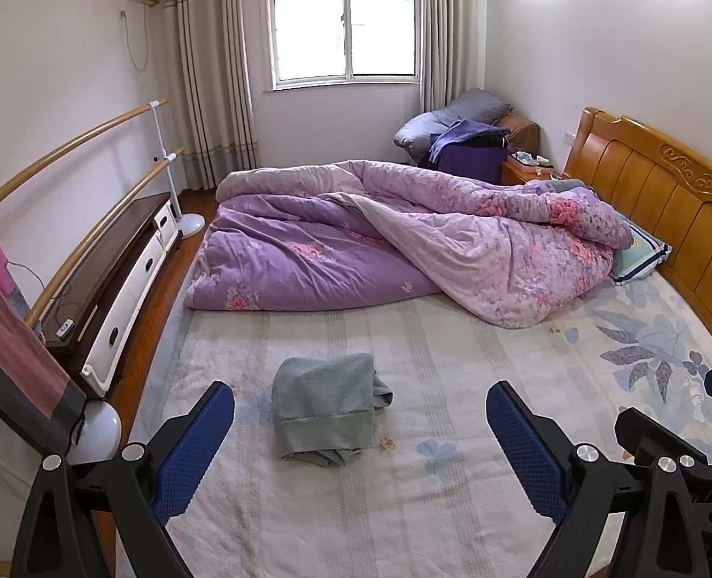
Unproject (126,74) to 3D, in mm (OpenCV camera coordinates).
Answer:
(-1824, -1709, 1689)

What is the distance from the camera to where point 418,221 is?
3.370 feet

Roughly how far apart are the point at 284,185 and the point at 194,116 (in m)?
2.079

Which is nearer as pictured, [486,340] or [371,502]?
[371,502]

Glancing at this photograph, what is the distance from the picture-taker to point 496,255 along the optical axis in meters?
0.973

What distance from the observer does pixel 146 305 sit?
5.680 feet

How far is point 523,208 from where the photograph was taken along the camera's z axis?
3.450 ft

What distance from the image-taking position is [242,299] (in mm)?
935

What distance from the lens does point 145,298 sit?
169.4cm

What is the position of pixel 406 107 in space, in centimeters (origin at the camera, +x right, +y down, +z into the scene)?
(48.8, -177.5, 282.8)

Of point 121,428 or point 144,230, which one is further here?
point 144,230

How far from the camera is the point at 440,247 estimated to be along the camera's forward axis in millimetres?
970

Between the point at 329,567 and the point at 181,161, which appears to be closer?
the point at 329,567

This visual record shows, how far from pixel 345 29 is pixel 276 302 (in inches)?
115.26

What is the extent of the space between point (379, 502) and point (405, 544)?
0.343 ft

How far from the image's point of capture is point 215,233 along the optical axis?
1115mm

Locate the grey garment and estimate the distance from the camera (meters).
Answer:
[325,403], 0.639 meters

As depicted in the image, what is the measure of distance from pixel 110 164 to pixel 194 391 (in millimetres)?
2032
